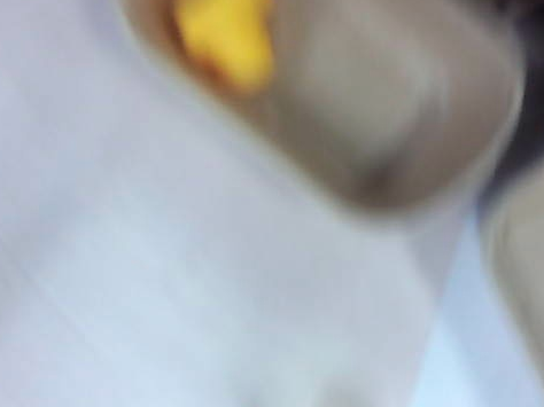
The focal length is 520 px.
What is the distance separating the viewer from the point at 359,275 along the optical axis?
0.288 m

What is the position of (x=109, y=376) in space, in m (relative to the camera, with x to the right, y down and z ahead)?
(-0.090, 0.096, 0.289)

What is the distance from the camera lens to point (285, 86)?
0.900 feet

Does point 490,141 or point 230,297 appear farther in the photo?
point 230,297

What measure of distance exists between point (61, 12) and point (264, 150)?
12.3 cm

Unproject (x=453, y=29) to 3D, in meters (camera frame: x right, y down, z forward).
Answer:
(0.086, -0.082, 0.249)

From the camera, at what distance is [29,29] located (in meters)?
0.271

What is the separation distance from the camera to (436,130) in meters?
0.264

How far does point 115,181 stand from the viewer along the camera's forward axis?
278mm

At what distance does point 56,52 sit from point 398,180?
184mm

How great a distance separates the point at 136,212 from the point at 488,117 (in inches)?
7.17

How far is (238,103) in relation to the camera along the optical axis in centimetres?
27.3

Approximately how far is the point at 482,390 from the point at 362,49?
0.204m

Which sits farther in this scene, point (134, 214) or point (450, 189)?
point (134, 214)

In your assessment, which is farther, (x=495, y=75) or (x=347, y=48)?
(x=347, y=48)

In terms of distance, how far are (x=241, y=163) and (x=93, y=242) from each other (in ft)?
0.294

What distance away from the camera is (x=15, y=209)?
278mm

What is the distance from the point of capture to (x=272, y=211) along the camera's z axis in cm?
28.3

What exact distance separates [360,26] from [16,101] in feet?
0.593

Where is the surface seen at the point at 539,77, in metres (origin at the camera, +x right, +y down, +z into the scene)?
(0.142, -0.067, 0.277)

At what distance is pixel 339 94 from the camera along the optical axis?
0.276 m
